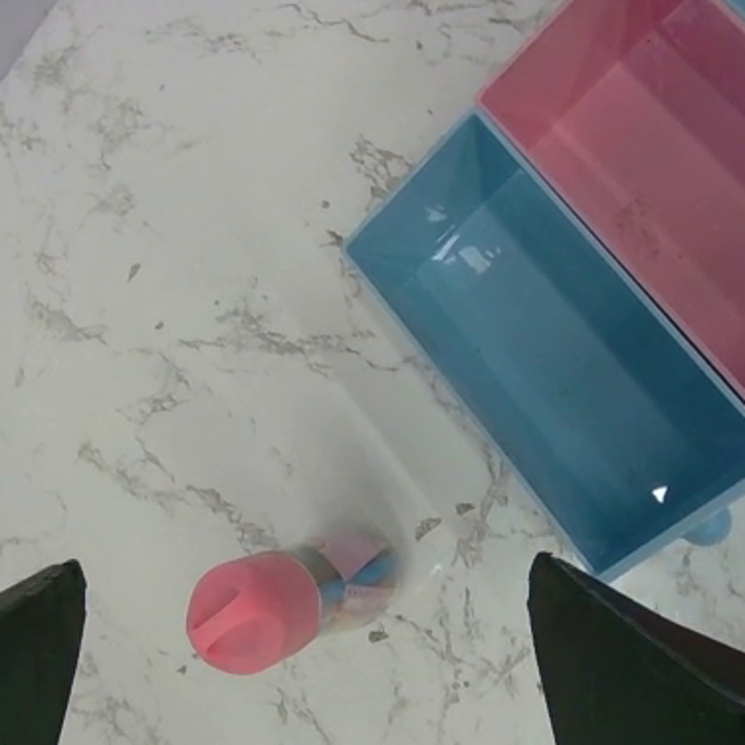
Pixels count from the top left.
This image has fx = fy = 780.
Q: In the real world, how wide is the pink cylinder?
A: about 0.037 m
Q: Distance from the light blue bin at pixel (x=470, y=397) to the pink cylinder at pixel (x=262, y=611)?
A: about 0.117 m
Q: Which sits closer to the camera, the marble table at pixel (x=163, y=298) or the pink cylinder, in this frame?
A: the pink cylinder
